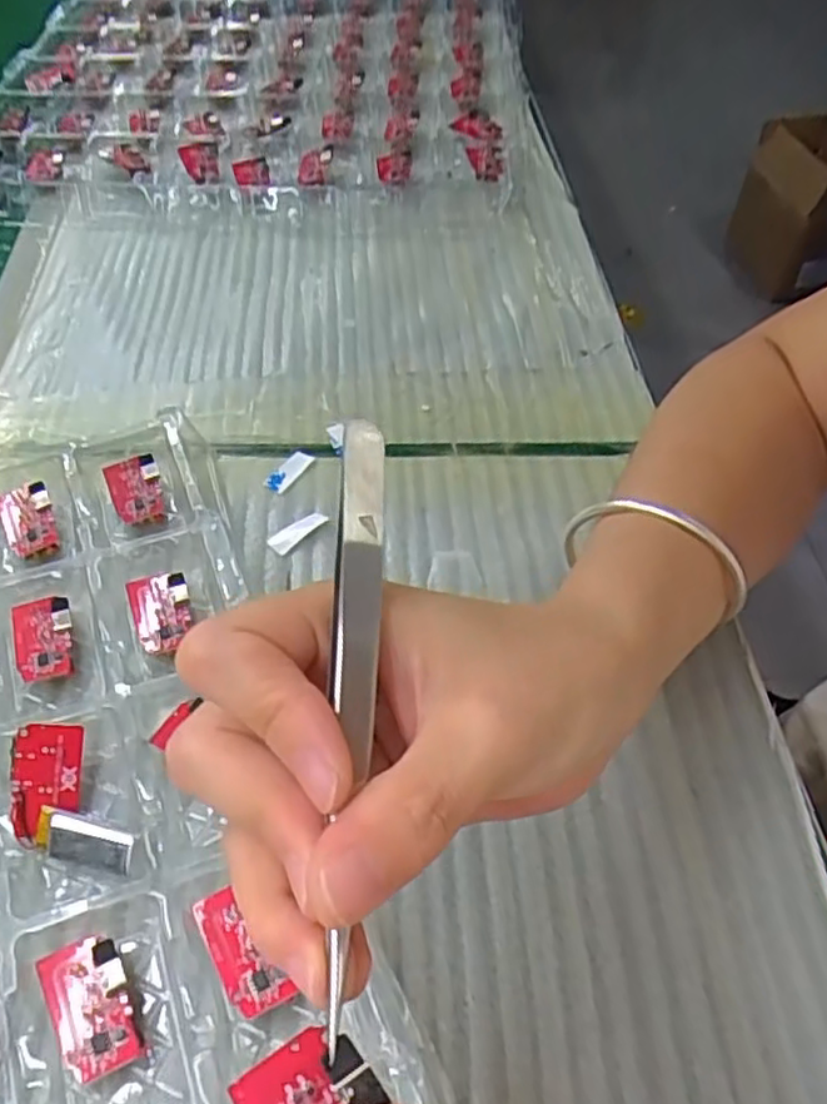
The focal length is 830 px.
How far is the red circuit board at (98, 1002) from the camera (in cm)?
22.8
